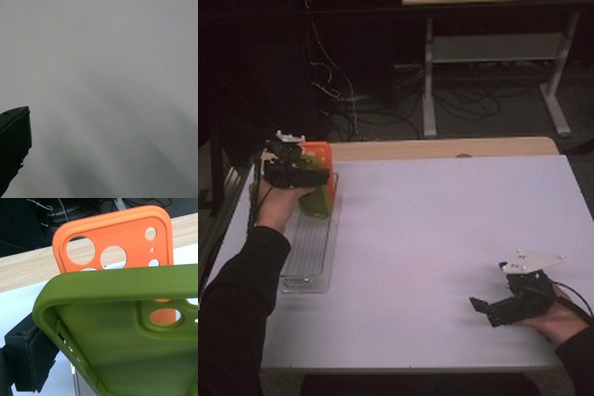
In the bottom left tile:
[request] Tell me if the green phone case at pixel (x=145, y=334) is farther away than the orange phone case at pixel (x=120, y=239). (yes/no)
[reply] no
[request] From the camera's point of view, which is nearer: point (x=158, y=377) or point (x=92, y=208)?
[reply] point (x=158, y=377)
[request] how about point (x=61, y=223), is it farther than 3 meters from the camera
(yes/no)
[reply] no
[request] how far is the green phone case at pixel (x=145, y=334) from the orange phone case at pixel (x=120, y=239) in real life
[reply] roughly 0.059 meters
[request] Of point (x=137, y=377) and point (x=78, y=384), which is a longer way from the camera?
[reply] point (x=78, y=384)
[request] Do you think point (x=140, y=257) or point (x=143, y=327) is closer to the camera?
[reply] point (x=143, y=327)
